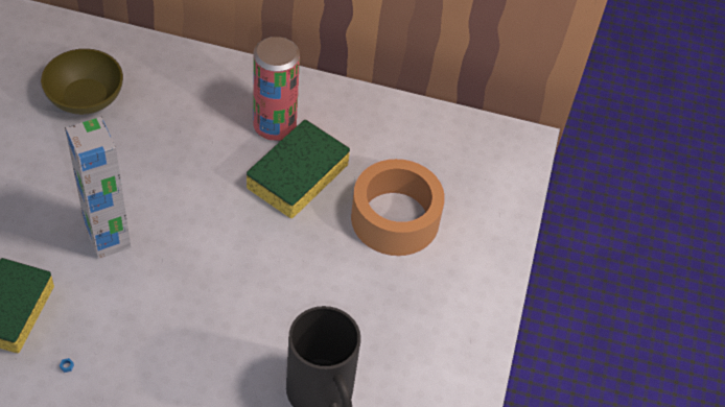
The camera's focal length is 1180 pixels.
Can you tell me which is farther away, the sponge near x=8, y=305 or pixel x=545, y=277? Answer: pixel x=545, y=277
how far away is the mug near x=323, y=348 from the camera in this shot
[m] Digits only. Answer: 1.25
Need depth of pixel x=50, y=1 from the camera. [m] Digits only. Answer: 1.63
the camera and pixel x=66, y=359 less than 2 metres apart? Answer: yes
Seen from the camera, which is farther off, pixel x=724, y=366 or pixel x=306, y=53? Answer: pixel x=724, y=366
From the sponge near x=8, y=305, how far is the mug near x=323, y=348 in m? Digits only. Answer: 0.34
Pixel x=360, y=229 — depth in m? Digits only. Answer: 1.35
Find the distance between pixel x=324, y=148 and the camera. [m] Digits only. Answer: 1.40
